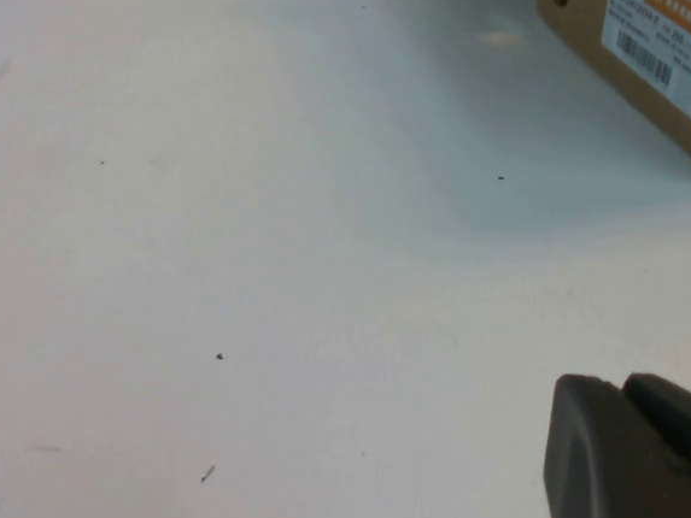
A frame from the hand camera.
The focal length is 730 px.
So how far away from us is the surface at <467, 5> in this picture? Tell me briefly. It's 52.2 centimeters away.
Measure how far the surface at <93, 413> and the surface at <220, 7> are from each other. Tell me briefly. About 36.0 centimeters.
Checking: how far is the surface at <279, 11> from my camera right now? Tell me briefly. Depth: 52.8 centimeters.
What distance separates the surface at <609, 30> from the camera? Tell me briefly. Roughly 40.7 centimeters.
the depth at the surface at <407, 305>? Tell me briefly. 30.2 centimeters from the camera.
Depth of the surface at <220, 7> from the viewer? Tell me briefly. Maybe 53.6 centimeters.
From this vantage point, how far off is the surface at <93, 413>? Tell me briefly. It's roughly 26.6 centimeters from the lens.
